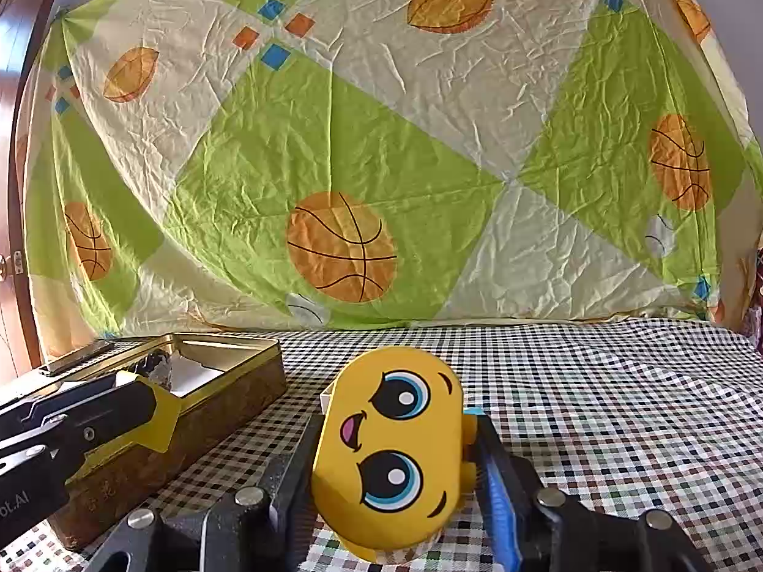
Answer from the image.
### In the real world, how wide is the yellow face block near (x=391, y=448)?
roughly 3.8 cm

